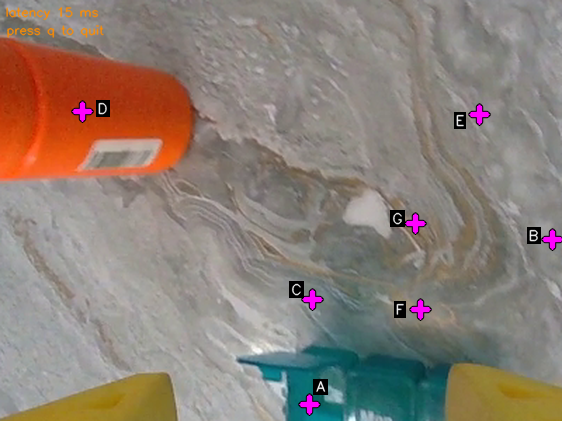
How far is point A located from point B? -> roughly 0.111 m
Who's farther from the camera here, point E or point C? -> The more distant is point C.
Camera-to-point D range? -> It's 0.206 m away.
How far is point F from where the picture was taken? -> It's roughly 0.226 m from the lens.
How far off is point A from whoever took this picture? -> 0.214 m.
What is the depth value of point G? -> The depth is 0.224 m.
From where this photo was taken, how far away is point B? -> Depth: 0.200 m.
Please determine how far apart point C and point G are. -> About 0.059 m apart.
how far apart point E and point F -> Approximately 0.083 m.
